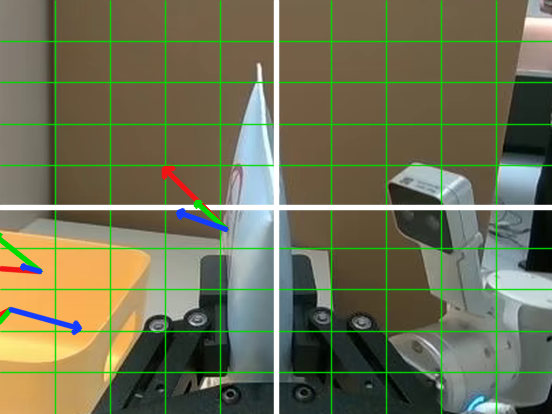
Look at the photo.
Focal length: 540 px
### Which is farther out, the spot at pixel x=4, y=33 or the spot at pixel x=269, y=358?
The spot at pixel x=4, y=33.

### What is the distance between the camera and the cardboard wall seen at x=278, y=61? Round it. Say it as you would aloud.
Eighty centimetres.

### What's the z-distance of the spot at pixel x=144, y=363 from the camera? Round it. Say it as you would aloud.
Fifteen centimetres.

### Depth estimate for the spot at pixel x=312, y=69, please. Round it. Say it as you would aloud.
Eighty centimetres.

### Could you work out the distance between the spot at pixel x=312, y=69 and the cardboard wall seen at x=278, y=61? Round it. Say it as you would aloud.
Five centimetres.

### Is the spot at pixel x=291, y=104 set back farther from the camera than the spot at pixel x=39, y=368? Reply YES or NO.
YES.

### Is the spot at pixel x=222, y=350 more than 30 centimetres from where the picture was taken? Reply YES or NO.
NO.

